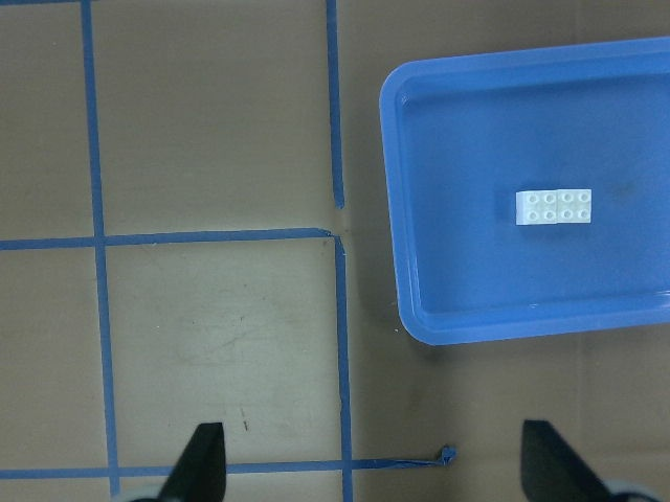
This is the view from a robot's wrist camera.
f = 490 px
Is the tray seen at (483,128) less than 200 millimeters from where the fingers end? nope
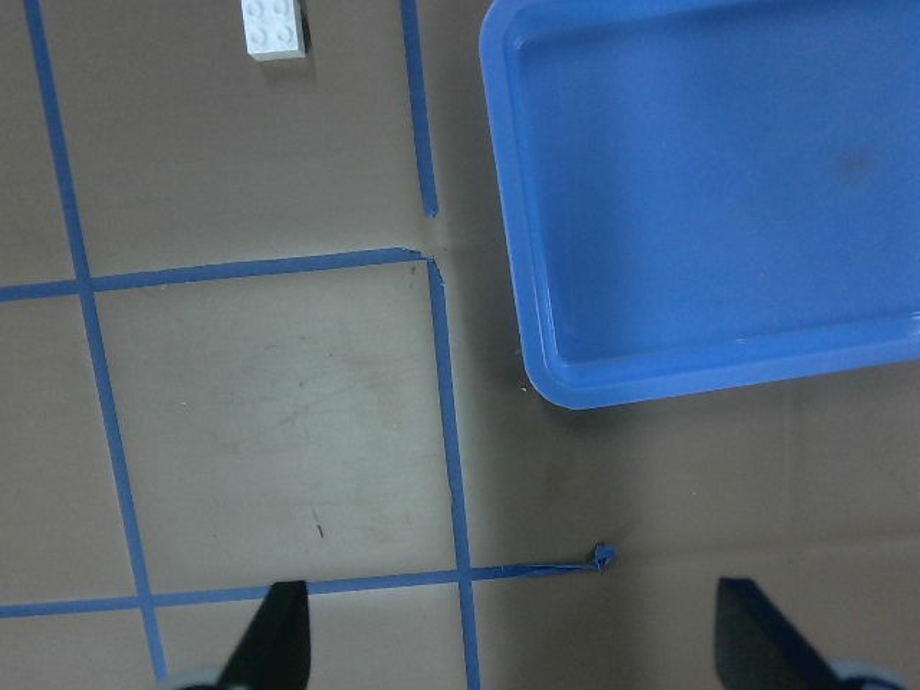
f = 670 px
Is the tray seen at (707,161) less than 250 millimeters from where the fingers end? nope
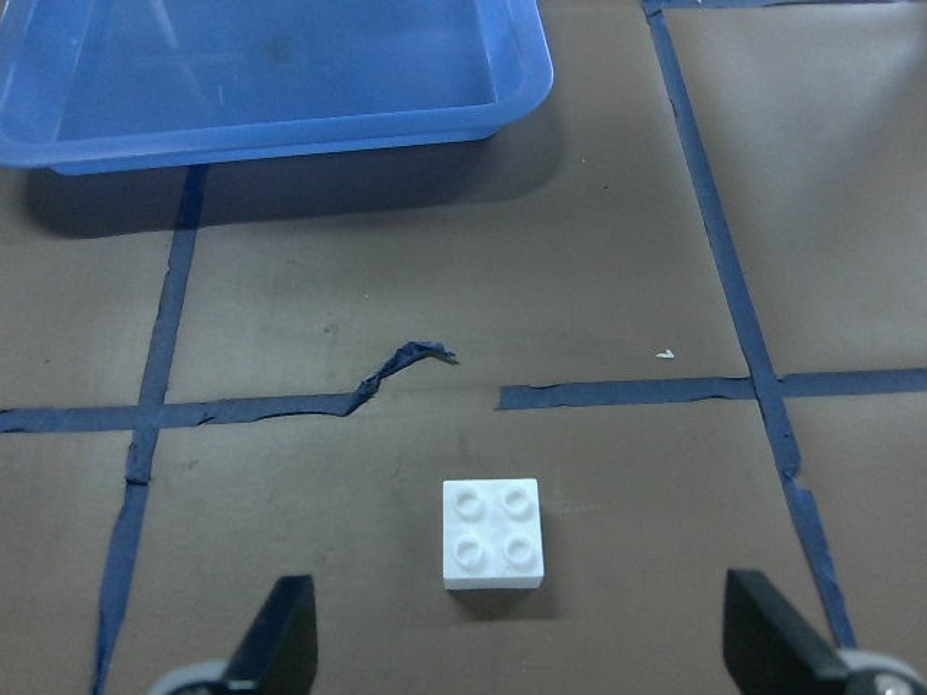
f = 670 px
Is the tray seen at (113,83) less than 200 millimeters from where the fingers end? nope
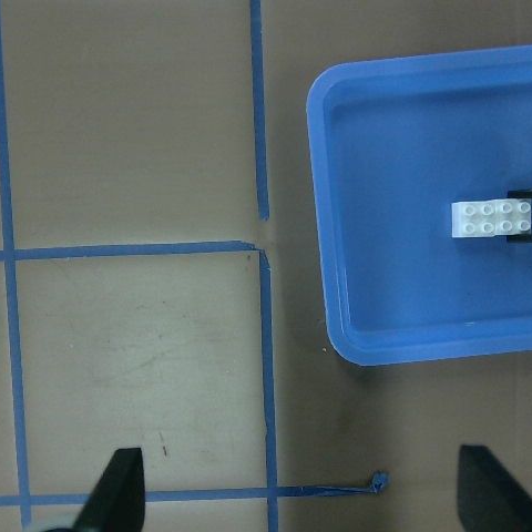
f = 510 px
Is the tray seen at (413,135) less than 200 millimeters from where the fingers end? nope
